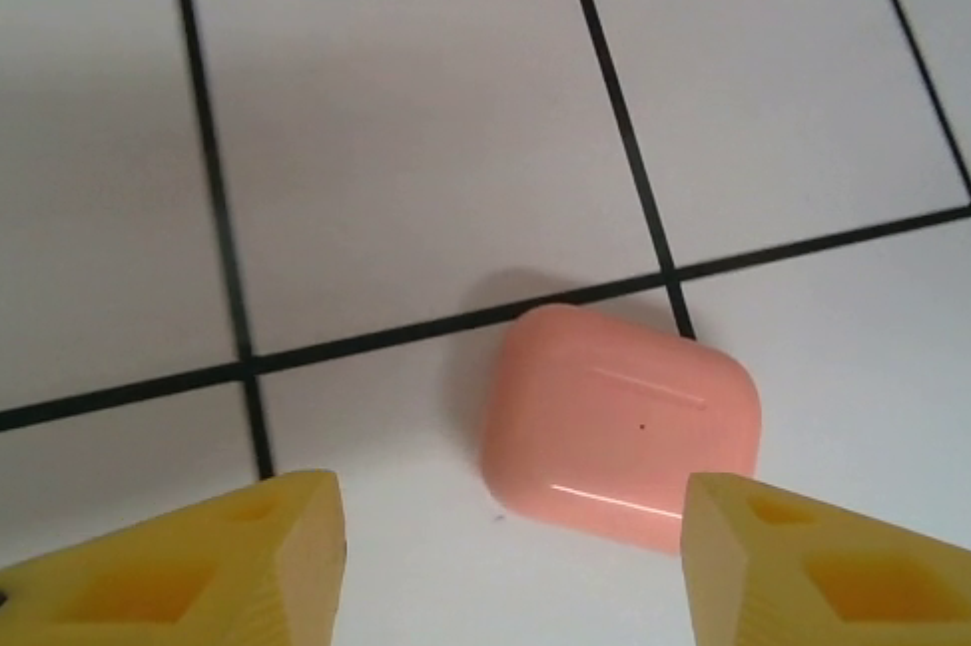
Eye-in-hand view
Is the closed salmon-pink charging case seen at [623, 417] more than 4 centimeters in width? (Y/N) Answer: Y
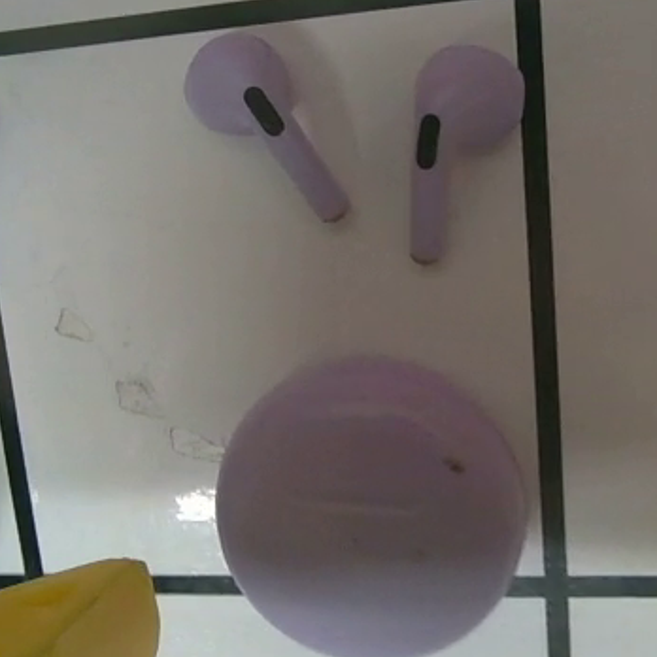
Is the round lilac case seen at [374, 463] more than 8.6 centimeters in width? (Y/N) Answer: N
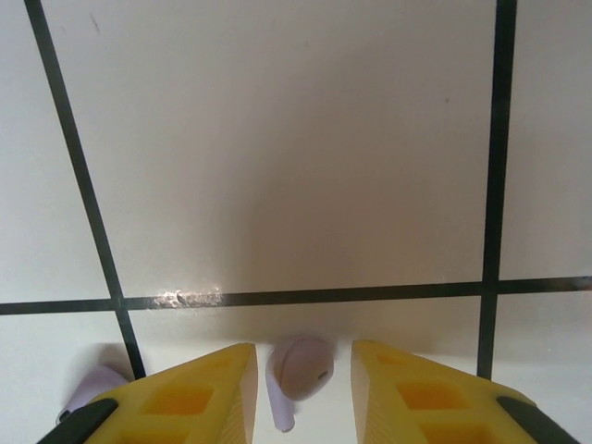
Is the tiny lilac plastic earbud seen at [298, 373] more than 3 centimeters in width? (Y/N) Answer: N
